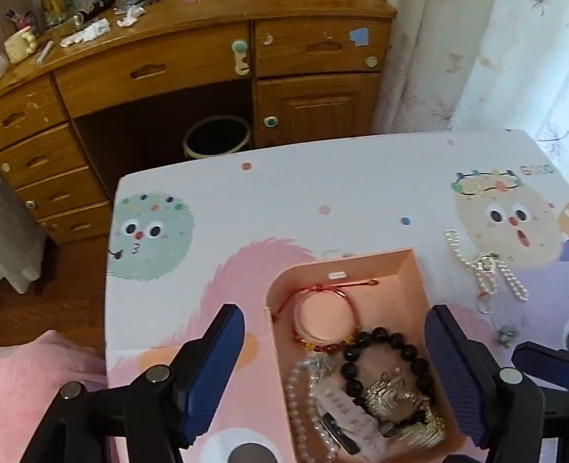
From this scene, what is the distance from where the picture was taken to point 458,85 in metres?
0.51

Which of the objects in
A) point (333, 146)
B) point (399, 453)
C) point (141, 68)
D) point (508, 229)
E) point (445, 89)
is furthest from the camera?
point (141, 68)

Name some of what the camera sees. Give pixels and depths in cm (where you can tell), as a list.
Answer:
- small earring [506,334]: 25.6 cm
- pink tray [416,270]: 25.6 cm
- white pearl strand [303,419]
- black bead bracelet [387,363]
- wooden desk [174,49]: 60.8 cm
- cartoon-print table [279,198]: 36.2 cm

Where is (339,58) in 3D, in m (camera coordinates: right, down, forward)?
(0.122, -0.423, 0.702)

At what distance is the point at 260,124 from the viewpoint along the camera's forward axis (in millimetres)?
834

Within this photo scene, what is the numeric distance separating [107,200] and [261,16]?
70.9cm

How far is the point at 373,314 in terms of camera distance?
0.917 ft

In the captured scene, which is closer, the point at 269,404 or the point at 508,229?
the point at 269,404

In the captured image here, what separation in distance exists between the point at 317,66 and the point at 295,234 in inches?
21.94

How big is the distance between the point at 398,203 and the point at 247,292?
0.641 ft

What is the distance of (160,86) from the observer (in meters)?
0.67

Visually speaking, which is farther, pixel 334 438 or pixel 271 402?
pixel 271 402

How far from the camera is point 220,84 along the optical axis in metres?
0.71

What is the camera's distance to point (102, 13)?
0.70 metres

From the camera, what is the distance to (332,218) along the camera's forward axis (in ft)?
1.13

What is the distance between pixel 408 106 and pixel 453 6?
11.46 inches

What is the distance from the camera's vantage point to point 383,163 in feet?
1.28

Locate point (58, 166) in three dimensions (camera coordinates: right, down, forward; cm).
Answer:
(-66.7, -18.1, 76.3)
